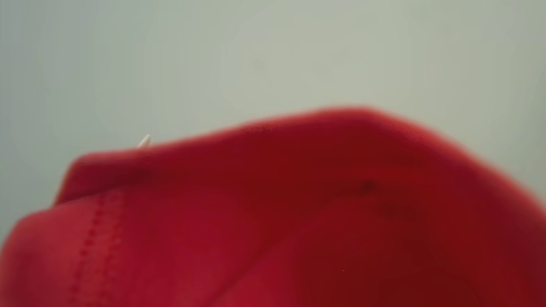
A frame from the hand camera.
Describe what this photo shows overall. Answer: A large, blurry piece of red material, which looks like fabric, fills the lower part of the view. Behind it is a plain, pale grey-green background, and a small pale pointed thing pokes up from behind the red edge on the left.
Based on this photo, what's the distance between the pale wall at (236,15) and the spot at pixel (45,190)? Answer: about 11.5 in
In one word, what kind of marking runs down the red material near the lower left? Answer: Stitching
